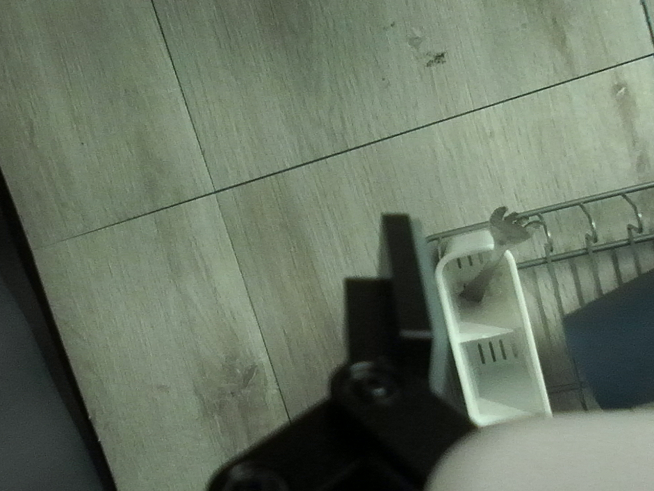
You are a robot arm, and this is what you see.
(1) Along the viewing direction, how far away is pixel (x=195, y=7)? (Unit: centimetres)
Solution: The depth is 52.4 centimetres.
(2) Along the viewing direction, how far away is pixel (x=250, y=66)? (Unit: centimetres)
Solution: The depth is 52.4 centimetres.
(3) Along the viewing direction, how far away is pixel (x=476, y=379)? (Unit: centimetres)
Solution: The depth is 46.0 centimetres.
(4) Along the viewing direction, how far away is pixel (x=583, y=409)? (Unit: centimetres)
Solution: The depth is 51.7 centimetres.
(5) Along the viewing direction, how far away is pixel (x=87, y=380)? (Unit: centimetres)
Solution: The depth is 59.1 centimetres.
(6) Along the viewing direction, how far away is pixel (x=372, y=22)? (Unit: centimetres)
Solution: The depth is 50.2 centimetres.
